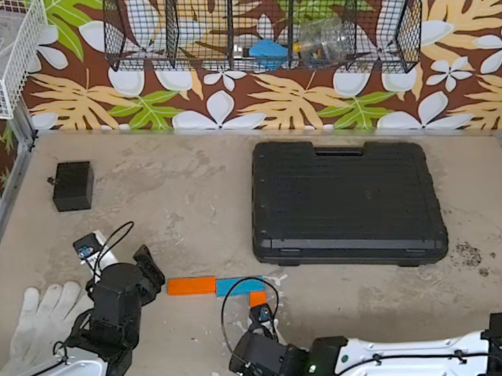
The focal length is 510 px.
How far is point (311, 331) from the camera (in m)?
0.927
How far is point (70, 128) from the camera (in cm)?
127.3
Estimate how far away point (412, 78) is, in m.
1.162
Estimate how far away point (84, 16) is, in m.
1.030
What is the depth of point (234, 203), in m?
1.098
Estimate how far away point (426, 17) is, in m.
1.035
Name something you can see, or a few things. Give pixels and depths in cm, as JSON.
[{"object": "blue object in basket", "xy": [269, 54], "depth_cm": 96.4}, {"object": "black plastic tool case", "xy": [374, 202], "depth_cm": 100.8}, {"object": "black wire basket", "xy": [172, 13], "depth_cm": 97.8}, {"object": "small black box", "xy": [72, 182], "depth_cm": 108.7}]
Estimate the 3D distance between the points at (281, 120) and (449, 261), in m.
0.501
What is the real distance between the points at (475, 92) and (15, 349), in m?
1.098
